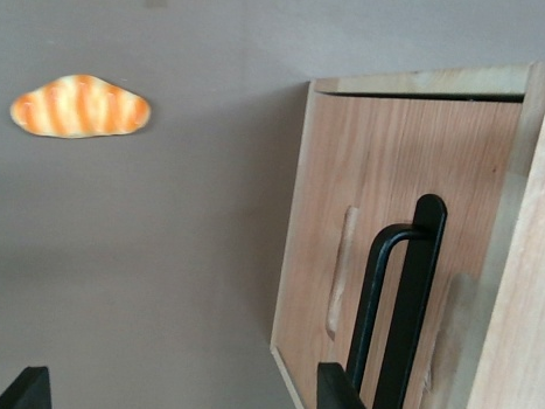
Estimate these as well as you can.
Input: Can I get the width of the small toy bread roll?
Output: The span of the small toy bread roll from edge to edge is 6.1 cm.
Input: I'm curious how long the small toy bread roll is.
Output: The longest visible dimension of the small toy bread roll is 13.4 cm.
Input: For my depth test, please say which of the small toy bread roll and the handle @ column 425, row 233 is the farther object.
Output: Of the small toy bread roll and the handle @ column 425, row 233, the one farther from the camera is the small toy bread roll.
